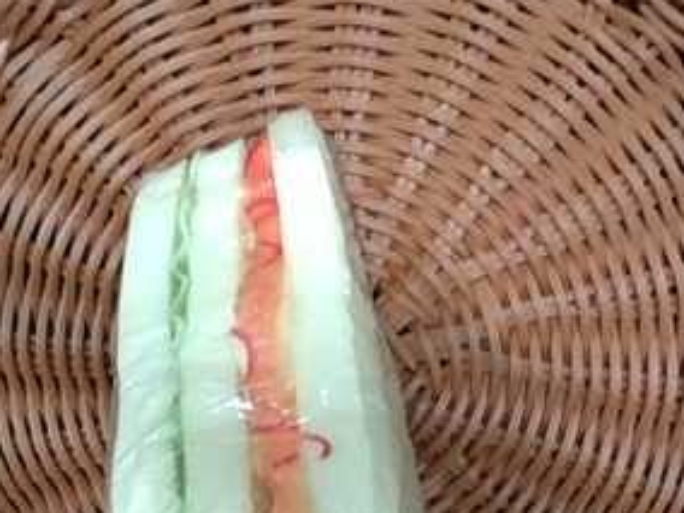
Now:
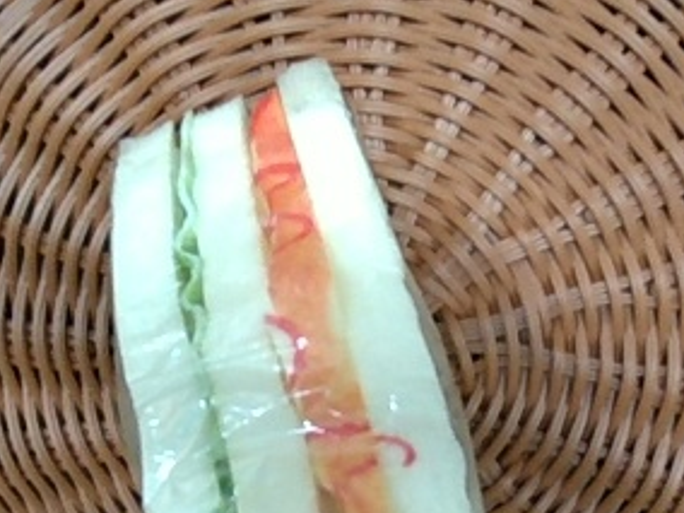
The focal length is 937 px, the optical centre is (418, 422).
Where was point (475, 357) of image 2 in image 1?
[443, 363]
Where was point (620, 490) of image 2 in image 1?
[572, 478]
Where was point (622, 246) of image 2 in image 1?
[568, 265]
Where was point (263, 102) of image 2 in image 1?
[256, 144]
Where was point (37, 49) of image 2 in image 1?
[60, 98]
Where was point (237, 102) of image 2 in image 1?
[238, 144]
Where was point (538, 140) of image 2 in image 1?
[494, 175]
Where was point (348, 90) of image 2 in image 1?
[329, 133]
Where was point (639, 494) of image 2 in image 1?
[588, 482]
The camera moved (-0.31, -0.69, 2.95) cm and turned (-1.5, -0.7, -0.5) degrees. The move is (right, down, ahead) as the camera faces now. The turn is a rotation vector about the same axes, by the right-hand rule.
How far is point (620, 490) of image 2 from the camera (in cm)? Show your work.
In image 1: (572, 478)
Lens distortion: small
With the camera's turn undone = (572, 478) rotated by (1.5, 0.7, 0.5) degrees = (583, 455)
Shift in x = 583 - 620 = -37 px
Pixels from centre = 583 - 418 = 165 px
Depth = (focal length * move right - pixels from centre * move ahead) / shift = (937 * (-0.31) - 165 * 2.95) / (-37) = (-290.47 - 486.75) / (-37) = -777.22 / (-37) = 21.0 cm
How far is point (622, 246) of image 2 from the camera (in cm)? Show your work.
In image 1: (568, 265)
Lens distortion: small
With the camera's turn undone = (568, 265) rotated by (1.5, 0.7, 0.5) degrees = (582, 241)
Shift in x = 582 - 622 = -40 px
Pixels from centre = 582 - 418 = 164 px
Depth = (focal length * move right - pixels from centre * move ahead) / shift = (937 * (-0.31) - 164 * 2.95) / (-40) = (-290.47 - 483.8) / (-40) = -774.27 / (-40) = 19.4 cm
